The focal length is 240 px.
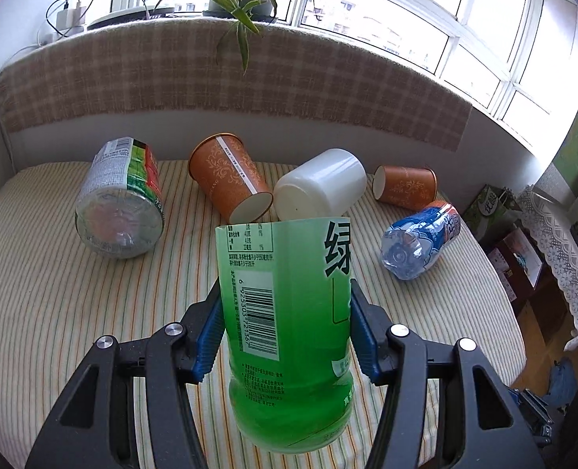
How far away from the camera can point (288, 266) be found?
3.14 inches

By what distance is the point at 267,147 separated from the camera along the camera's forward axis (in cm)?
36.2

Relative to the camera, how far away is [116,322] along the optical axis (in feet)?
0.506

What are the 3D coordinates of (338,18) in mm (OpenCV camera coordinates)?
(223, -945, 741)

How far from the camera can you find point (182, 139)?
31.8cm

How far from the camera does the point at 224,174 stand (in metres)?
0.218

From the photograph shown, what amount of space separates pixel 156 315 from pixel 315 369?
14.7 centimetres

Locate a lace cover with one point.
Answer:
(552,248)

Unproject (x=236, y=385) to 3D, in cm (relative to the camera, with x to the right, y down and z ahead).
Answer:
(-2.3, 6.9, 9.3)

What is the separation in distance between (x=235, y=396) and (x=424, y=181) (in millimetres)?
334

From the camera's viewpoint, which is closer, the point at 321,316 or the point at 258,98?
the point at 321,316

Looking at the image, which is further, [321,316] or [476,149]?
[476,149]

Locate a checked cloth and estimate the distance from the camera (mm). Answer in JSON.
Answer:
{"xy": [204, 78], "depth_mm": 258}

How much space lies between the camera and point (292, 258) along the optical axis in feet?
0.263

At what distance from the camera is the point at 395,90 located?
0.315 metres

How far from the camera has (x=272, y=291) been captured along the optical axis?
81mm

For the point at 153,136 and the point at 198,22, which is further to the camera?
the point at 153,136

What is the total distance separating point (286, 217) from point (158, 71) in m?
0.256

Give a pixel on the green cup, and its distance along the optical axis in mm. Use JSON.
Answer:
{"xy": [288, 327], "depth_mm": 81}

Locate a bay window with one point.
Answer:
(478, 31)

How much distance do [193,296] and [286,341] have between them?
0.446ft
